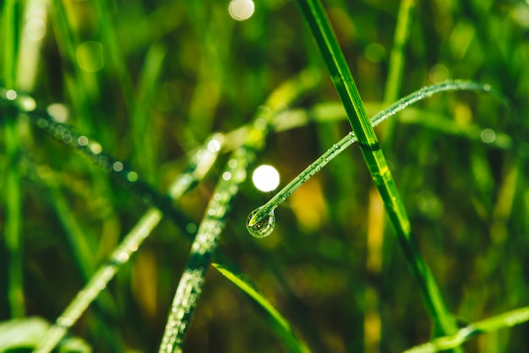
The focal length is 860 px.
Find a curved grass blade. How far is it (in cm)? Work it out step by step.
Pixel: (374, 122)
Opposite edges: (250, 218), (471, 81)
Apparent size = sqrt((471 - 250)^2 + (218 - 81)^2) = 260 px
Actual size ≈ 3.0 cm
Distance = focal length * actual size / apparent size = 860 * 3.0 / 260 = 9.9 cm
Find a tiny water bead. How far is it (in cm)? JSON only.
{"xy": [260, 225], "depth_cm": 9.7}
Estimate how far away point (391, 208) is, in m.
0.10
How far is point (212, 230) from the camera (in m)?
0.11
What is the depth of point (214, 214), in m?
0.11
